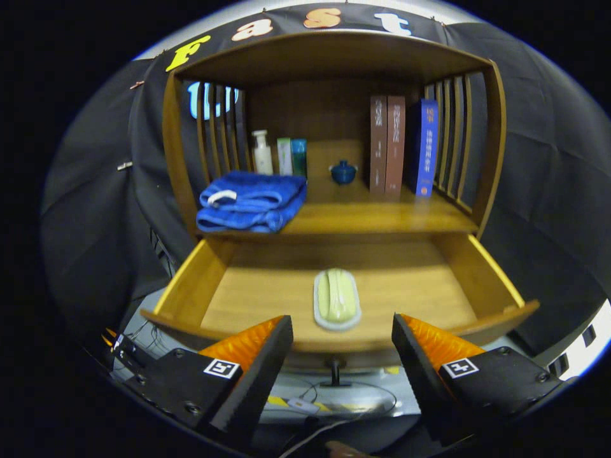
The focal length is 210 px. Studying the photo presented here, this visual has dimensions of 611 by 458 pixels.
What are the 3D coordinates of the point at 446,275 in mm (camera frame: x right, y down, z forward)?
(280, 108, 341)

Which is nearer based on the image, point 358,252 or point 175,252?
point 358,252

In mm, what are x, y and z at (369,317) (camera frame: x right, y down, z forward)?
(100, 167, 303)

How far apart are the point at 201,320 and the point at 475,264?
0.517 m

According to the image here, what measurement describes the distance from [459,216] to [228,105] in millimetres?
707

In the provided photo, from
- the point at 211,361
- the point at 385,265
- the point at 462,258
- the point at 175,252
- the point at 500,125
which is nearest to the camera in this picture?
the point at 211,361

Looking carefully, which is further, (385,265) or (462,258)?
(385,265)

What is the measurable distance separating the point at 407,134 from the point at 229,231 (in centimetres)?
51.1

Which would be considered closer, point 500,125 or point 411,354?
point 411,354

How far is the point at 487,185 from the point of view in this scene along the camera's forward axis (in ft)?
0.876

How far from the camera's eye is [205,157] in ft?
1.473

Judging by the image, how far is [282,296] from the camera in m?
0.369

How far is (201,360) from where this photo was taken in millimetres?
70

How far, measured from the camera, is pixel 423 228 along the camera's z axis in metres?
0.325

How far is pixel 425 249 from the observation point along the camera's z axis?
0.428 m

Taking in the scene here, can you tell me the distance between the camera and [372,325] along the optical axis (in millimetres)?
288

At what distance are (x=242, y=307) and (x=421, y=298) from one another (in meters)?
0.328

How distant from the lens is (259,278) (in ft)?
1.366

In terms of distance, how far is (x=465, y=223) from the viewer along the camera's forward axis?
0.319 m

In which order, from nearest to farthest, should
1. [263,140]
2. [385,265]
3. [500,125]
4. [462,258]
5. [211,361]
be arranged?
1. [211,361]
2. [500,125]
3. [462,258]
4. [385,265]
5. [263,140]

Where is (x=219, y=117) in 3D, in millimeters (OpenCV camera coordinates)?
(-255, -349, 466)

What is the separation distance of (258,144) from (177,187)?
27.2 centimetres

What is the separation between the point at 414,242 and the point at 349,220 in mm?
206
